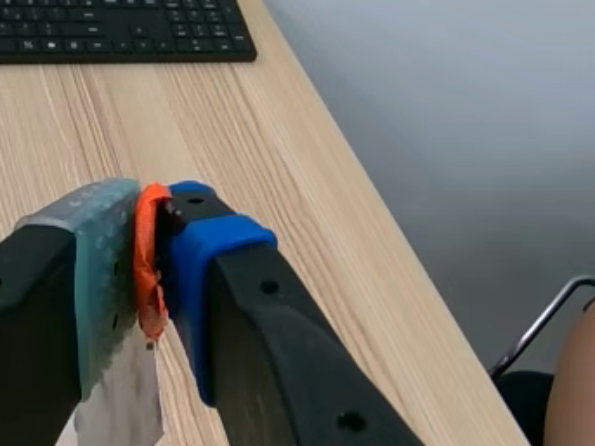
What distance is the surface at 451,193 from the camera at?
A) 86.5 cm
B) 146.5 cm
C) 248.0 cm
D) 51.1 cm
A
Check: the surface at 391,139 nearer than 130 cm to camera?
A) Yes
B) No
A
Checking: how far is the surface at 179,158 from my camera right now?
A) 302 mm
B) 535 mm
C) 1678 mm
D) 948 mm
B
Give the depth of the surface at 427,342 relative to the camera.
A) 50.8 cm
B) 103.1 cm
A
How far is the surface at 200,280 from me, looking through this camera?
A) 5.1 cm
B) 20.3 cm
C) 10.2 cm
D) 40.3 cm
C
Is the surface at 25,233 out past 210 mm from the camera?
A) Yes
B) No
B
